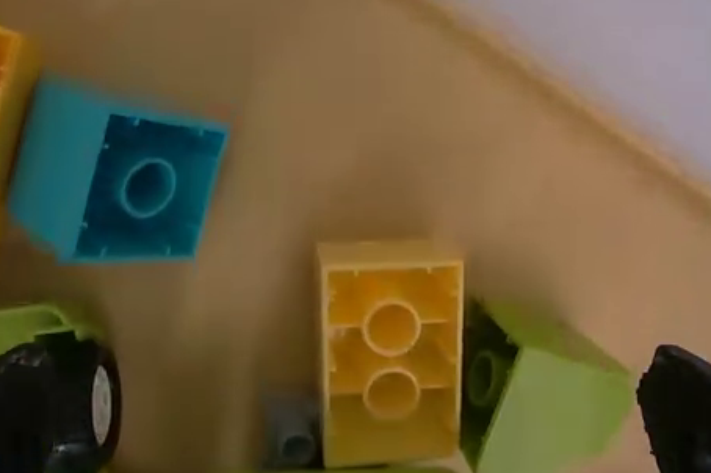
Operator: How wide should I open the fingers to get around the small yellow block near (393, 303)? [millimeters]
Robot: roughly 32 mm
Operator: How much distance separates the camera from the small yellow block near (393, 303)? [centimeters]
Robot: roughly 13.8 cm
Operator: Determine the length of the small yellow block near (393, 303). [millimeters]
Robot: roughly 49 mm
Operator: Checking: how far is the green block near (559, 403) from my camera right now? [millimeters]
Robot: roughly 137 mm
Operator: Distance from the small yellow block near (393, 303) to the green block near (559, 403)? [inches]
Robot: roughly 1.7 in
